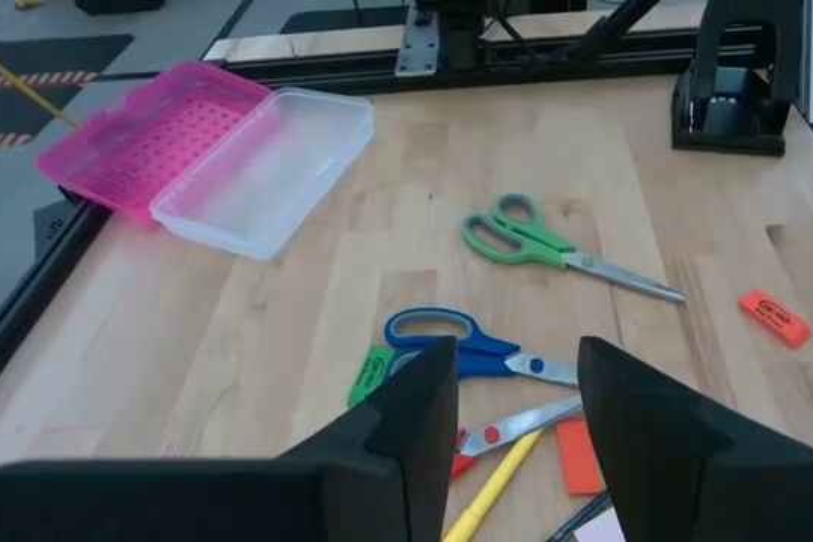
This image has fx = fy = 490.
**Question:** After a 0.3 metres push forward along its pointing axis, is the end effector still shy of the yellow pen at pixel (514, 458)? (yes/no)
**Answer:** no

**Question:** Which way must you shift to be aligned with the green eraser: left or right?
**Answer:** left

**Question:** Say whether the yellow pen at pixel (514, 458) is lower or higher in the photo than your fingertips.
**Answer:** lower

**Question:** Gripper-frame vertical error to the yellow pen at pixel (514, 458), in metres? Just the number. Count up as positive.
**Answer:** -0.156

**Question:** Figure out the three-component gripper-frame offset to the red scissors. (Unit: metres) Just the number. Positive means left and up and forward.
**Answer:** 0.010, -0.150, 0.159

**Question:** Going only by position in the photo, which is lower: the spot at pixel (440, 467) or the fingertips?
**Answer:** the spot at pixel (440, 467)

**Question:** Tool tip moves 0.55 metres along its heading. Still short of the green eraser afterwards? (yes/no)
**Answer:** no

